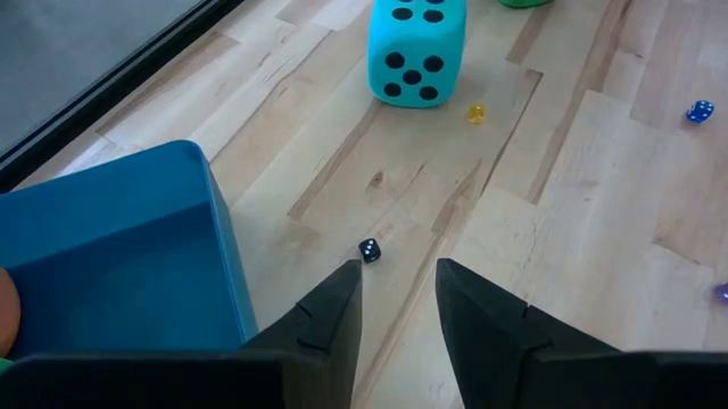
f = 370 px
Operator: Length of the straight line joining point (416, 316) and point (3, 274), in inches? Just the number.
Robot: 11.7
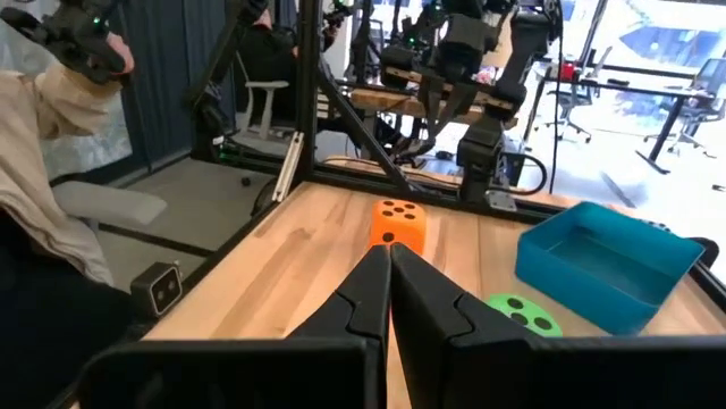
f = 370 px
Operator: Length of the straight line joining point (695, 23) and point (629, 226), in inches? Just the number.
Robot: 180.7
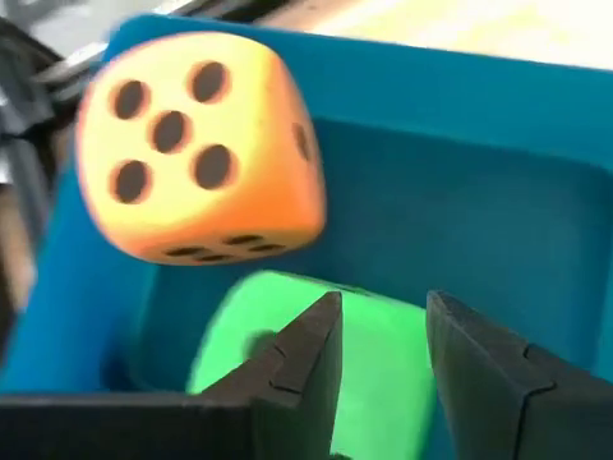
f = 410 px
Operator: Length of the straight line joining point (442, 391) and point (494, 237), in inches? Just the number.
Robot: 5.1
